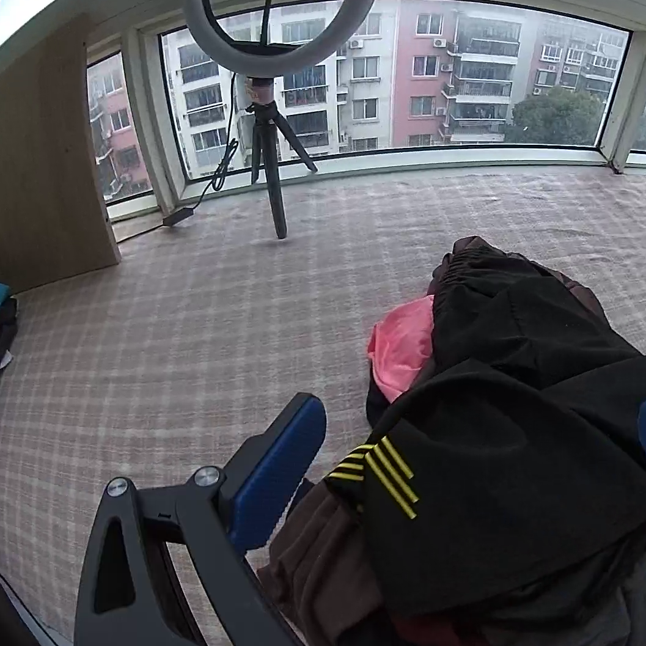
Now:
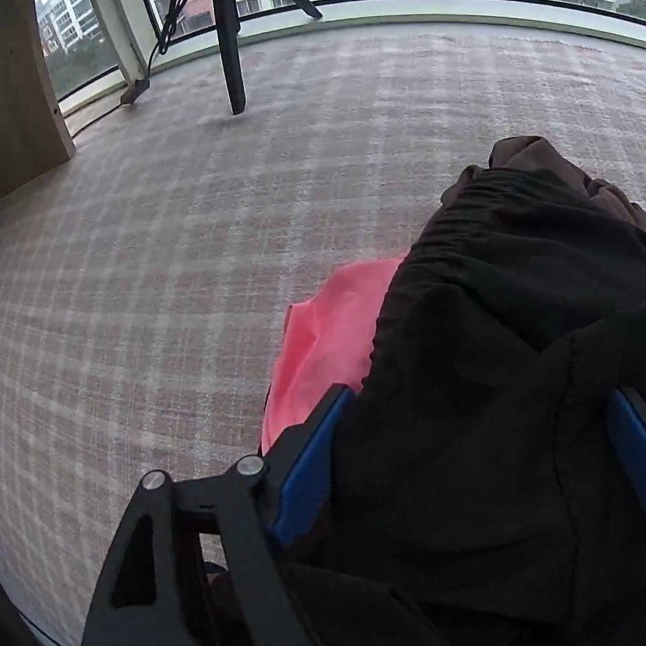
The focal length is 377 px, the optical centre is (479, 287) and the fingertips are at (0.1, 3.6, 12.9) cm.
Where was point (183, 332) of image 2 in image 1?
[293, 360]
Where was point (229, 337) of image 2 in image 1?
[328, 356]
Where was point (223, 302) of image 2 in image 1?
[319, 340]
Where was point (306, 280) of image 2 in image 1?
[369, 322]
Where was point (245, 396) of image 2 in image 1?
[347, 383]
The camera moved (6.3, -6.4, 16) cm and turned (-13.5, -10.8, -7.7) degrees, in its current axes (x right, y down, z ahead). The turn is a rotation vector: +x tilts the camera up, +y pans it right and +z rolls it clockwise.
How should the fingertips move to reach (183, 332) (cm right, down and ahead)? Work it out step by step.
Match in image 1: (293, 360)
Lens distortion: too large to triangulate
Depth ~ 22.3 cm
Right of the camera ~ -22.8 cm
Down from the camera ~ 3.5 cm
Offset = (right, down, depth) - fingertips = (-22.8, 3.5, 22.3) - (0.1, 3.6, 12.9) = (-22.9, -0.1, 9.4) cm
If I closed now, would that point be between the fingertips? no
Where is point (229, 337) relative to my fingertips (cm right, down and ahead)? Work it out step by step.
Match in image 1: (328, 356)
Lens distortion: too large to triangulate
Depth ~ 22.5 cm
Right of the camera ~ -17.9 cm
Down from the camera ~ 3.6 cm
Offset = (right, down, depth) - fingertips = (-17.9, 3.6, 22.5) - (0.1, 3.6, 12.9) = (-18.0, 0.0, 9.6) cm
If I closed now, would that point be between the fingertips? no
